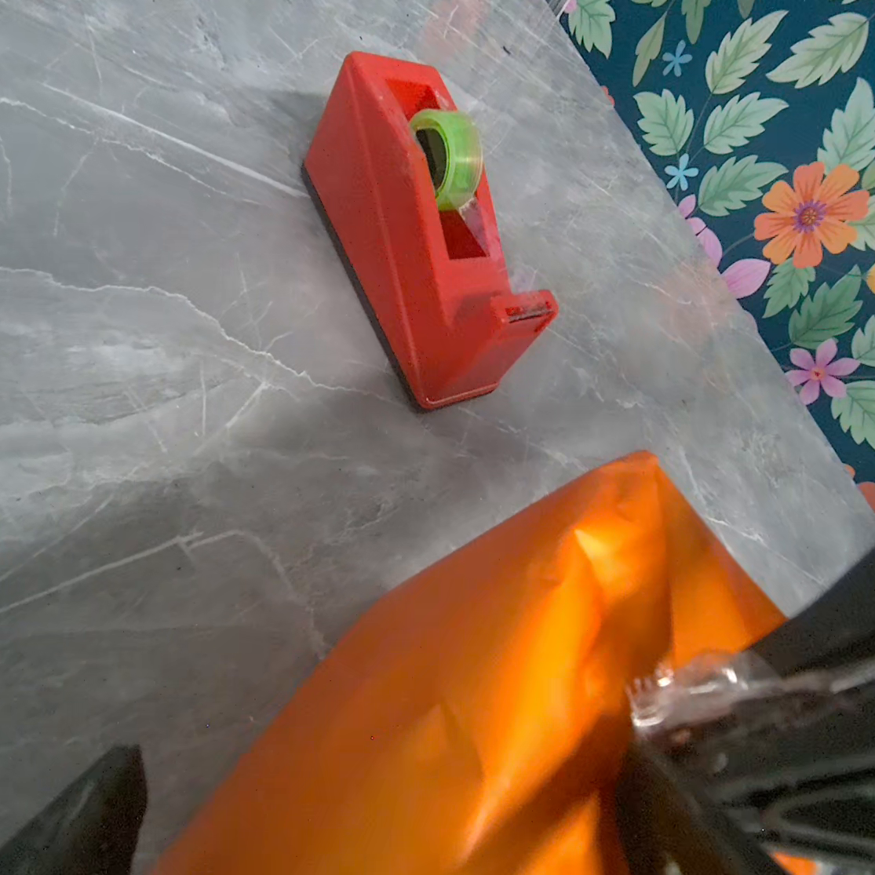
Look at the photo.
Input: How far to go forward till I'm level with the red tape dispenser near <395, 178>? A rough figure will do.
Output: The gripper's remaining advance to be level with the red tape dispenser near <395, 178> is 21 centimeters.
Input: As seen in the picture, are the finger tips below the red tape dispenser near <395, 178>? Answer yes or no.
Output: Yes.
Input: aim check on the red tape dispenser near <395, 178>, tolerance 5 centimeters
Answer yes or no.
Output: No.
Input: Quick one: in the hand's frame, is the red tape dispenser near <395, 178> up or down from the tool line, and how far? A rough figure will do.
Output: The TCP, moving up or down in the end effector's frame to center on the red tape dispenser near <395, 178>, needs to go 9 centimeters up.
